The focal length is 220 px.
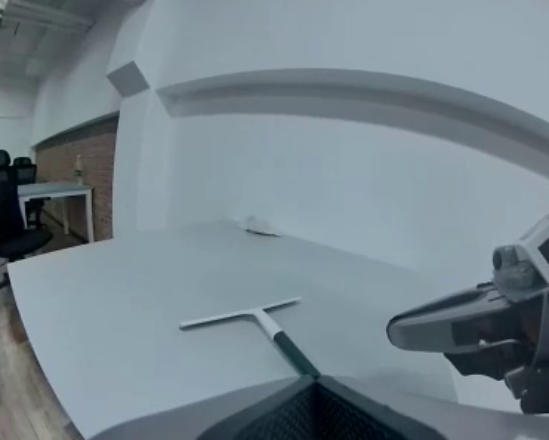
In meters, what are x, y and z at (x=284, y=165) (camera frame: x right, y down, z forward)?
(0.047, -0.269, 1.125)

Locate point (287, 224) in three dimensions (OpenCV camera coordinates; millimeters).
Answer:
(65, 21, 1130)

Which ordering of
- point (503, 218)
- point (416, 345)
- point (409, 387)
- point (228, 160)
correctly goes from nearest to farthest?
point (416, 345) < point (409, 387) < point (503, 218) < point (228, 160)

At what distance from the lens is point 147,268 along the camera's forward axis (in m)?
0.535

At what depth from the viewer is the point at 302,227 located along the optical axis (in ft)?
3.580

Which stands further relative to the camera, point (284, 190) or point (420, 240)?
point (284, 190)

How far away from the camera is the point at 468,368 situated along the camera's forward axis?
11.6 cm

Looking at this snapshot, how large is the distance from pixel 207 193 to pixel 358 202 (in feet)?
2.865

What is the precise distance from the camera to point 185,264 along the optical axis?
59.6 cm

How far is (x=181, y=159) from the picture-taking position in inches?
58.36

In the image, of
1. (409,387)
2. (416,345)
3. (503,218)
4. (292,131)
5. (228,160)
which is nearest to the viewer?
(416,345)

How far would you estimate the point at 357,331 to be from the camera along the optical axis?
37.4 centimetres

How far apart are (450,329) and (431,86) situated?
0.938 metres

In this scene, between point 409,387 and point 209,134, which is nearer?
point 409,387

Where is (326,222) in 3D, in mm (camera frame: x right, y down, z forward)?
(237, 10, 1033)

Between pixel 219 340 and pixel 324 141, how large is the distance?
0.943 metres

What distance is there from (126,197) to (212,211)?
68.0cm

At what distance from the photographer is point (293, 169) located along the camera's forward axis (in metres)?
1.103

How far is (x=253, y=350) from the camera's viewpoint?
11.90 inches

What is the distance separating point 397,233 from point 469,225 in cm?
31.3

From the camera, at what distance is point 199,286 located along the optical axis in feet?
1.585

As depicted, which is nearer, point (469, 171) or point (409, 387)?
point (409, 387)

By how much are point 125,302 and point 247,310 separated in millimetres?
237
